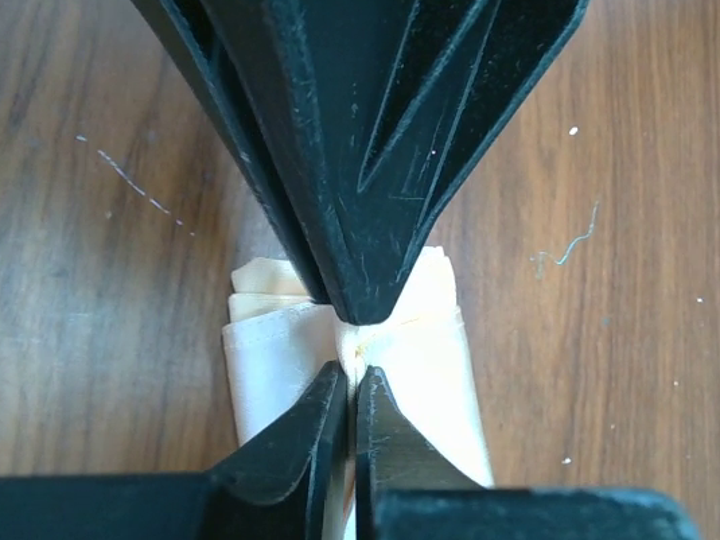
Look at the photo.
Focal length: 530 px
Depth to the point at (358, 244), please. Answer: 10 centimetres.
Based on this photo, what's the distance between the point at (501, 276) and the point at (514, 10)? Answer: 13 centimetres.
Is the point at (514, 10) more distant from the camera than 5.8 centimetres? True or false? Answer: True.
I'd like the distance from the camera to the point at (501, 276). Answer: 22 centimetres.
Could you tell me how far apart the point at (697, 387) and the point at (678, 98) really are? Answer: 16 centimetres.
How far are the point at (358, 244) and the point at (82, 317) from each other? Answer: 10 centimetres.
How much distance separates the camera from the point at (697, 387)? Answer: 25 centimetres.
Depth comparison between the point at (678, 98) and the point at (82, 317): which is farther? Answer: The point at (678, 98).
